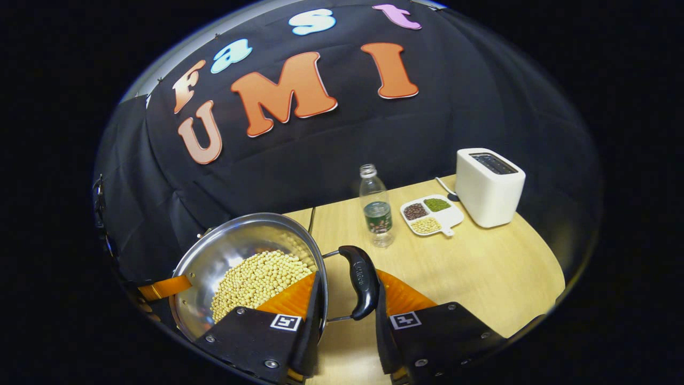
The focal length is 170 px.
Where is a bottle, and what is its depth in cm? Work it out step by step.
Location: (374, 199)
Opposite edges: (362, 208), (388, 203)
Size in the image = sqrt((388 - 362)**2 + (208 - 203)**2) = 26 px
True size ~ 5.8 cm
Depth = focal length * true size / size in the image = 170 * 5.8 / 26 = 37.9 cm
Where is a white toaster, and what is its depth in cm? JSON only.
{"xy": [481, 190], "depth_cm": 30.9}
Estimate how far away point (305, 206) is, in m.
0.778
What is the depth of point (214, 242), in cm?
21.6
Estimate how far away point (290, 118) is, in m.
0.562
